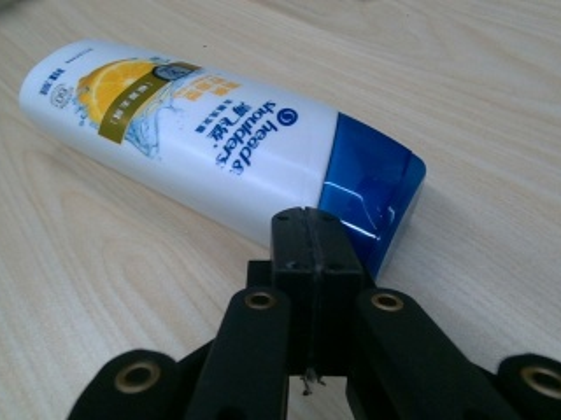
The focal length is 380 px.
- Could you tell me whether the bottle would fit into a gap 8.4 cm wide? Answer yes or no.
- yes
